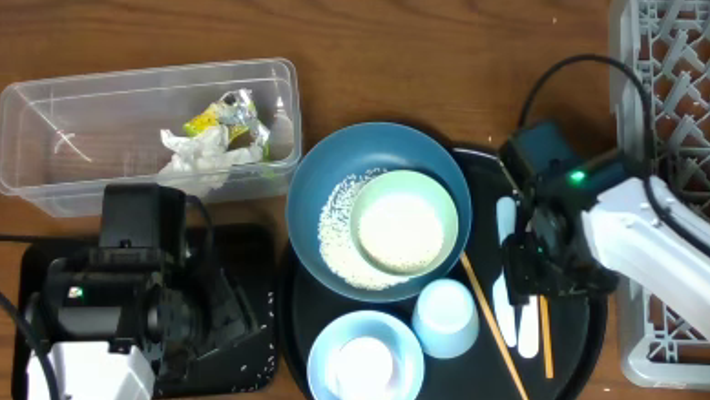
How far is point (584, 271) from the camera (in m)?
0.755
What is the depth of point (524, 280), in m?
0.797
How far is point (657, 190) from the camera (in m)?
0.600
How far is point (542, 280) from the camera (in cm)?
79.4
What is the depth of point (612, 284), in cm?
80.0
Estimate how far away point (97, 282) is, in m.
0.533
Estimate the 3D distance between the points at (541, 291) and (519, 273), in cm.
2.7
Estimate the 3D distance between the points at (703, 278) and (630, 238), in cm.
7.0
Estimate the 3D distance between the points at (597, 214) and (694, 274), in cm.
9.7
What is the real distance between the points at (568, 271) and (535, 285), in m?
0.056
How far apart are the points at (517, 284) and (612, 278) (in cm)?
9.2
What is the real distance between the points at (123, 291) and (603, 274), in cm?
45.7
